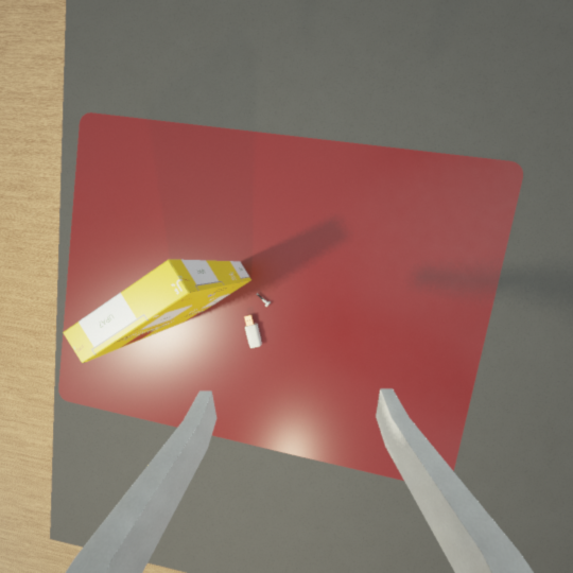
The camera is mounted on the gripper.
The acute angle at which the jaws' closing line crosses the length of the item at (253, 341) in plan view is 77 deg.
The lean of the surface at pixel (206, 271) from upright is 0 deg.
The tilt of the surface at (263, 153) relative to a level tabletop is 0 deg.
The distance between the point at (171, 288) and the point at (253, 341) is 0.164 m.
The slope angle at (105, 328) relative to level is 0 deg.
